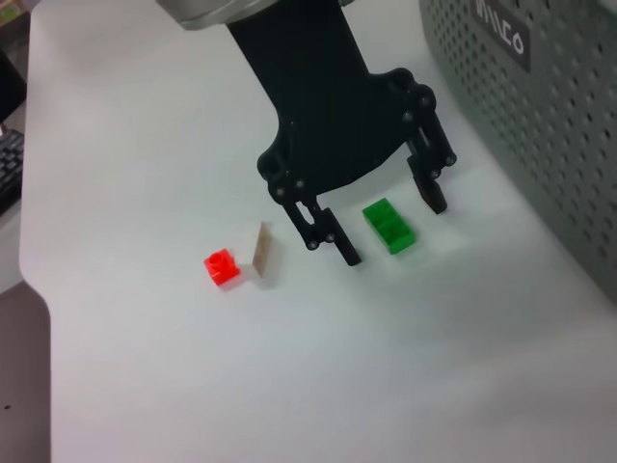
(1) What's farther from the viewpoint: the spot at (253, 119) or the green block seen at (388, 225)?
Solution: The spot at (253, 119).
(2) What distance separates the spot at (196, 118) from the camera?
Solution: 44.4 centimeters.
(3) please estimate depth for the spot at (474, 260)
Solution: 30.5 centimeters.
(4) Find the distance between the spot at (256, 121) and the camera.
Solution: 42.3 centimeters.
